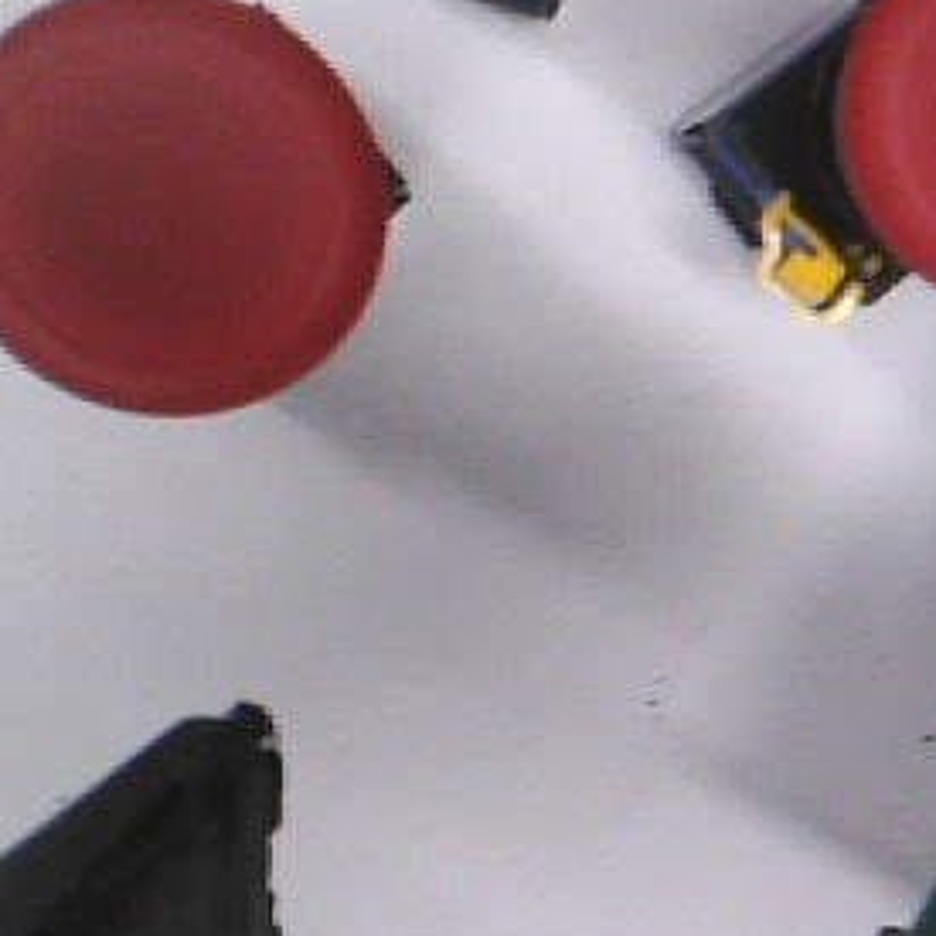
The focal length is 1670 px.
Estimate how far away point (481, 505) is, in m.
0.234
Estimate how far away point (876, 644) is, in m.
0.249
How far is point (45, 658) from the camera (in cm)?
22.7
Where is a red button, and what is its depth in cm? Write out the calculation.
Position in the image: (158, 175)
Edge pixels: (11, 348), (307, 52)
Apparent size = √((307 − 11)² + (348 − 52)²) = 419 px
Physical size ≈ 3.7 cm
Distance = focal length × physical size / apparent size = 1670 × 3.7 / 419 = 14.7 cm
